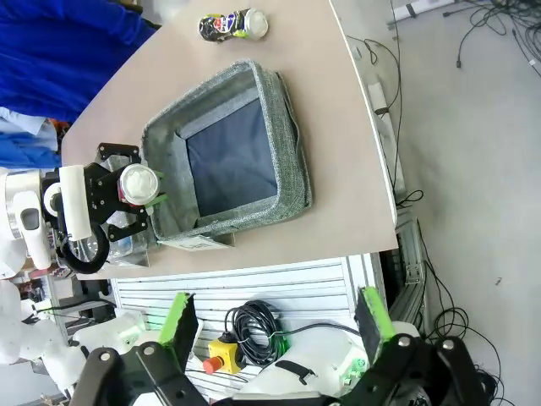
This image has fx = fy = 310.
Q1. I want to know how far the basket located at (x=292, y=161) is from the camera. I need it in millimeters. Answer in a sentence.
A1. Relative to the camera, the basket located at (x=292, y=161) sits at a depth of 400 millimeters.

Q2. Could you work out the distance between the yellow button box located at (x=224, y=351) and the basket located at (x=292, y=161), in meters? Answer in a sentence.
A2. The distance separating the yellow button box located at (x=224, y=351) and the basket located at (x=292, y=161) is roughly 0.516 meters.

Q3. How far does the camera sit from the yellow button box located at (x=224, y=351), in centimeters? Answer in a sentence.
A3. The distance from the camera to the yellow button box located at (x=224, y=351) is 68.1 centimeters.

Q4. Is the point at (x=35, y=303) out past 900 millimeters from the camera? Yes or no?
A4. yes

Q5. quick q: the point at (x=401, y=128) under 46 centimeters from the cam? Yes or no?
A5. no

